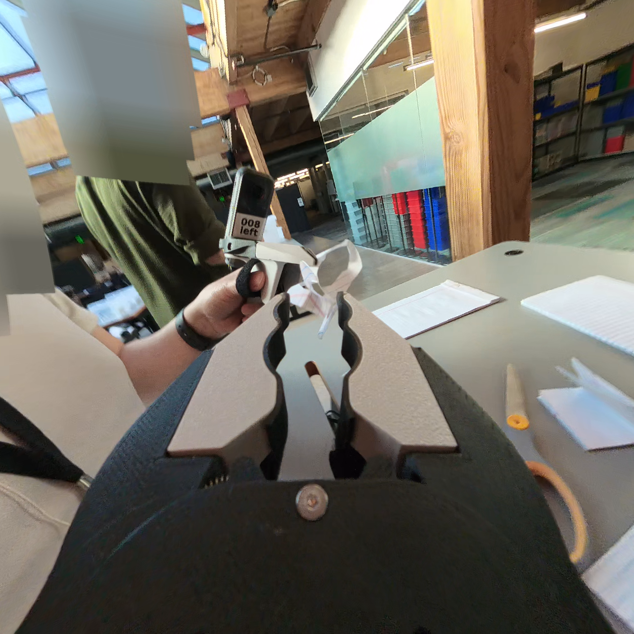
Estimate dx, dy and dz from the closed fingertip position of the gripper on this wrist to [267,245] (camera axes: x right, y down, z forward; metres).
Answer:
(-0.044, -0.052, 0.089)

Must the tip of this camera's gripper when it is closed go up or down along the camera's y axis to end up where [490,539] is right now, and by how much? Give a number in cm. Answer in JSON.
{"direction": "down", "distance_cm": 5.1}

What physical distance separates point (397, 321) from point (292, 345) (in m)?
0.21

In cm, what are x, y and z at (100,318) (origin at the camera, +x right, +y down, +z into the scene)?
(-207.0, 1.1, 254.8)

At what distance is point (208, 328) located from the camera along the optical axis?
1.086 ft

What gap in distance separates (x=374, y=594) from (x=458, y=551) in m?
0.02

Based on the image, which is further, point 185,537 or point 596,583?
point 596,583

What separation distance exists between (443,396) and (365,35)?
4206 mm

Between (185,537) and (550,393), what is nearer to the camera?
(185,537)

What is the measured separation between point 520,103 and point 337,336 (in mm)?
827

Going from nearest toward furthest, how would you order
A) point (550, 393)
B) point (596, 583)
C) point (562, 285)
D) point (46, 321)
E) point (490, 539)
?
1. point (490, 539)
2. point (596, 583)
3. point (46, 321)
4. point (550, 393)
5. point (562, 285)

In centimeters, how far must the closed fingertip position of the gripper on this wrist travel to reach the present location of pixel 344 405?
8.8

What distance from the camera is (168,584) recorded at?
0.134 feet

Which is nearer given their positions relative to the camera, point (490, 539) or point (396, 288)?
point (490, 539)

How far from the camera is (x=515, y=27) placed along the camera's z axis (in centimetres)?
65.2

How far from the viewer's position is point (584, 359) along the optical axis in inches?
12.00

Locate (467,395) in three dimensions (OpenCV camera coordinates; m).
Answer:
(0.043, 0.023, 0.076)

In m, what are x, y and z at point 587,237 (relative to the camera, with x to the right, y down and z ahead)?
(2.830, -0.827, 2.781)

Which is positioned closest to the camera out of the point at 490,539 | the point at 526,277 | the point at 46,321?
the point at 490,539

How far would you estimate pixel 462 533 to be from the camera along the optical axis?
1.81 inches

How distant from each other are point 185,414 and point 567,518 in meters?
0.28

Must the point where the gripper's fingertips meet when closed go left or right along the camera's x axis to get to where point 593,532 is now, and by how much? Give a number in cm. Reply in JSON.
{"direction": "right", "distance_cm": 19.2}

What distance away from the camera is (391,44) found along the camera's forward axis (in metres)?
2.73

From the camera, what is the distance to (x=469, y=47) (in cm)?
66.9

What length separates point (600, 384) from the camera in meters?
0.23

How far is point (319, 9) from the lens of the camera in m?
3.37
